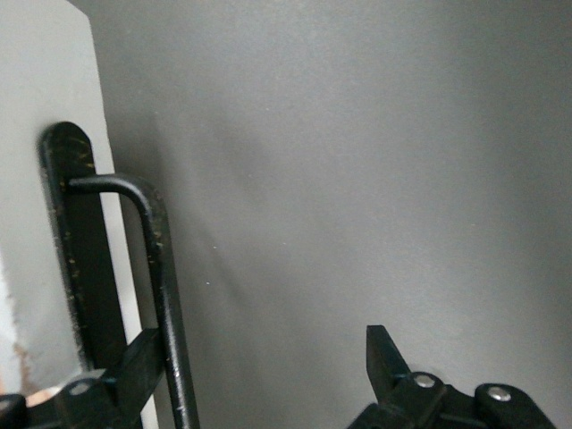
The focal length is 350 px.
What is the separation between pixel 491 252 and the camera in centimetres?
28.0

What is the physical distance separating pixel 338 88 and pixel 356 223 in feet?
0.348

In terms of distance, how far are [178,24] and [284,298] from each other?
23.0 cm

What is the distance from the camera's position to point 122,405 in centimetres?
11.2

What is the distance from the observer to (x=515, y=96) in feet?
0.844

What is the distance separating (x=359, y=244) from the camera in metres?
0.283

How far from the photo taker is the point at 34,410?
0.332 feet

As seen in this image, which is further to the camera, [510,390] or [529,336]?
[529,336]

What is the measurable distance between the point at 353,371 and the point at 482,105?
24.1 centimetres

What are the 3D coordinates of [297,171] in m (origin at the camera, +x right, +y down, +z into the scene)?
(0.007, -0.037, 0.274)

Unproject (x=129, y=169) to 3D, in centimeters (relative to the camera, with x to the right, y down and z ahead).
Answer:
(-12.9, -4.0, 27.8)

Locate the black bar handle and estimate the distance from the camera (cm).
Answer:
[165, 296], 13.8 cm

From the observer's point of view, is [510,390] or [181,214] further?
[181,214]

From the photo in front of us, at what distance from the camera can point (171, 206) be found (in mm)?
282

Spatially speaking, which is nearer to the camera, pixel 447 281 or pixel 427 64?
pixel 427 64

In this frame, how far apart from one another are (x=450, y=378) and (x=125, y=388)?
0.925ft

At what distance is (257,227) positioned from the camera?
0.283m

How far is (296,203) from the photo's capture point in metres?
0.278
